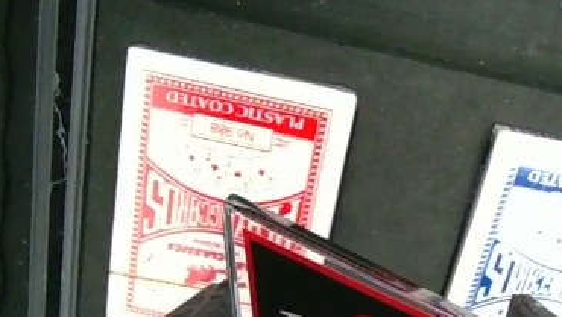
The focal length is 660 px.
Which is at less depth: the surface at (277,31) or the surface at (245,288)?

surface at (245,288)

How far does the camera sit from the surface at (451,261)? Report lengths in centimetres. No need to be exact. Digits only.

20

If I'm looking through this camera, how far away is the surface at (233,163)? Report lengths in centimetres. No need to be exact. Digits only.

20

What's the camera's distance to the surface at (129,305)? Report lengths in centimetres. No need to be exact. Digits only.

22

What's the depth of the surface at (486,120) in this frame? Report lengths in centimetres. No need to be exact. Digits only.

19

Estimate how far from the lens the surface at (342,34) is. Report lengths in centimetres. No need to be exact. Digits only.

21

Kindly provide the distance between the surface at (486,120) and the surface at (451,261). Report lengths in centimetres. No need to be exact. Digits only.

5

